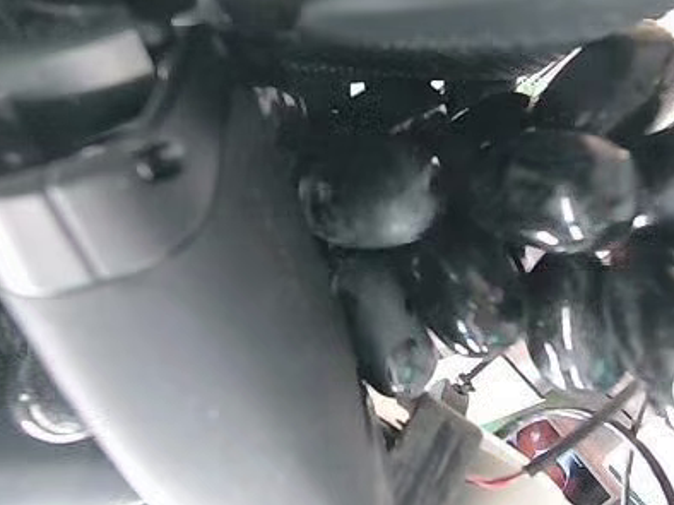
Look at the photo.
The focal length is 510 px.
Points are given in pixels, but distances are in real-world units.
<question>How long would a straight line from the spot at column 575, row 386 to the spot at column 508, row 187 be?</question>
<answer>~4 cm</answer>
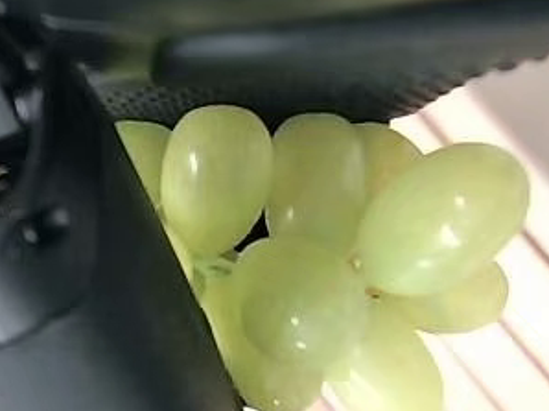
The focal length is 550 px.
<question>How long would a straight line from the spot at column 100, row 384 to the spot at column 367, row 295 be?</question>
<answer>~5 cm</answer>
